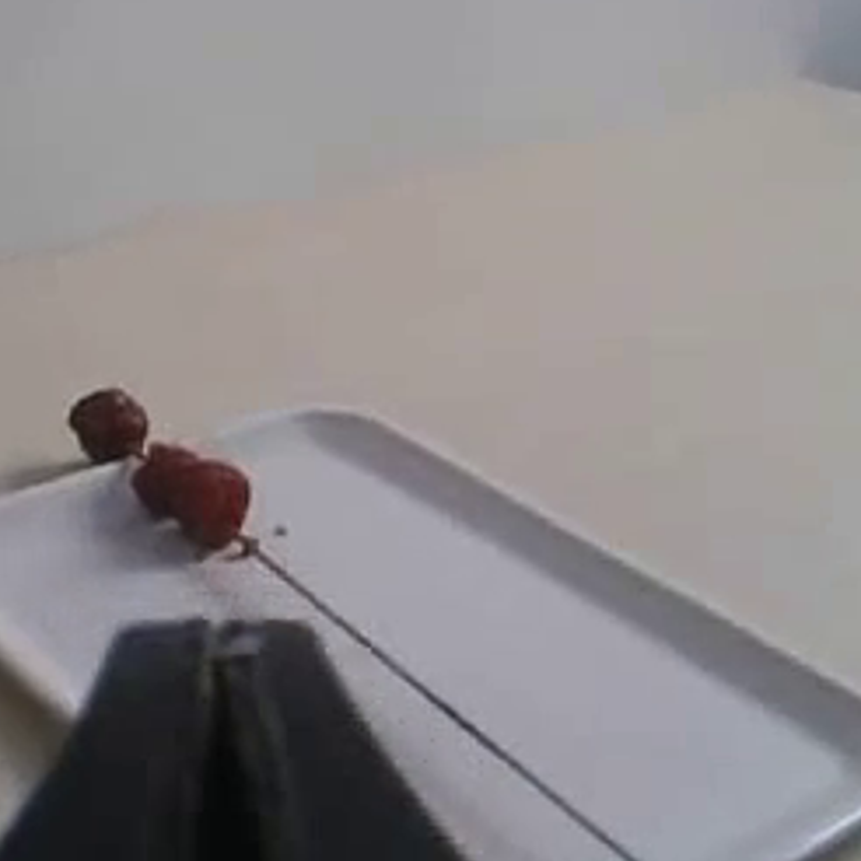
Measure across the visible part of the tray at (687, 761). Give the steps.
Physical size ≈ 26.5 cm
Edges: (55, 483), (809, 860)
Apparent size = sqrt((809 - 55)^2 + (860 - 483)^2) = 843 px
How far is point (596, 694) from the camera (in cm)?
50.0
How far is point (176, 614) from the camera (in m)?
0.533
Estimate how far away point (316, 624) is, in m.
0.529
